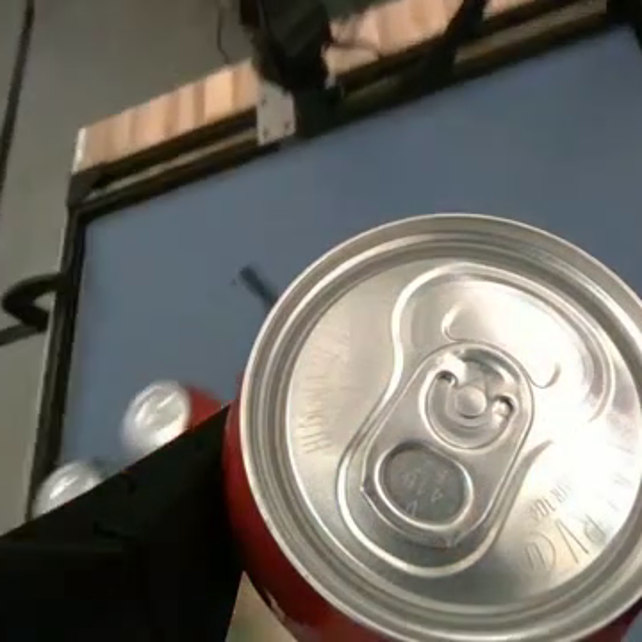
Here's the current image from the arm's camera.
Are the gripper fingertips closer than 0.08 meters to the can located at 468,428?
yes
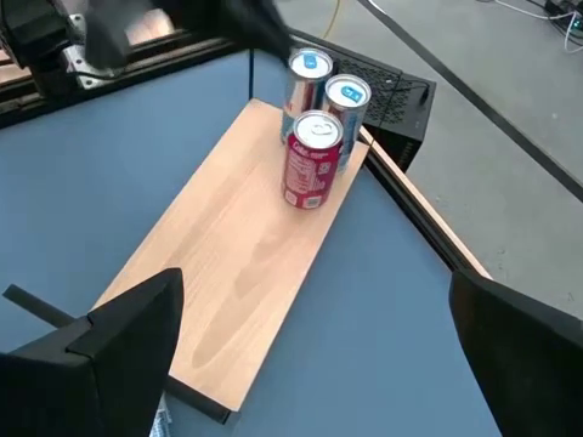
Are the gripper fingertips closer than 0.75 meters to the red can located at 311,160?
yes
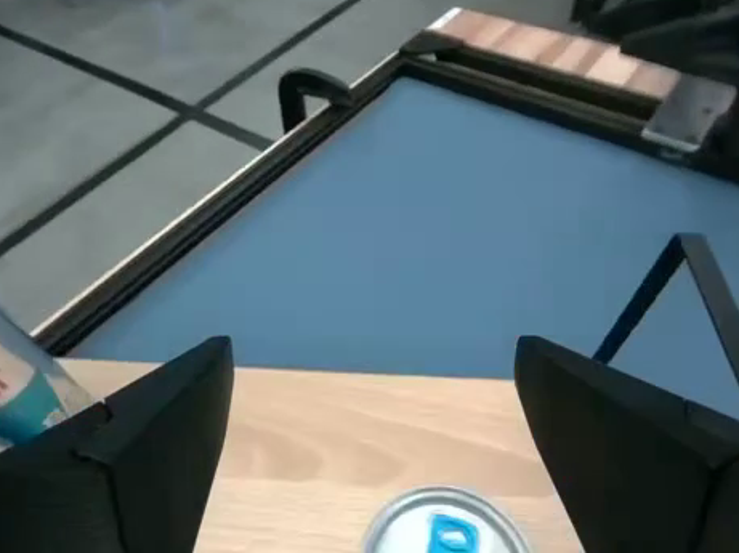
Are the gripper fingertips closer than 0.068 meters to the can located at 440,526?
no
